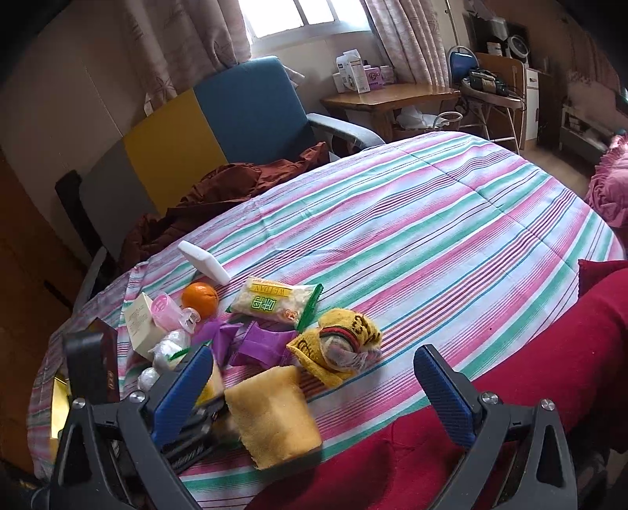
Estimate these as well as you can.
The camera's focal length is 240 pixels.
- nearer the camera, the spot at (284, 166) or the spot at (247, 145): The spot at (284, 166)
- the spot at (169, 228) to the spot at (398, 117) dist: 99.9 cm
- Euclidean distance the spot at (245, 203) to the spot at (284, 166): 18.4 cm
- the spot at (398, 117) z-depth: 85.3 cm
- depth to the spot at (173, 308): 26.0 cm
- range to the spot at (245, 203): 48.5 cm
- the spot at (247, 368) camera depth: 24.0 cm
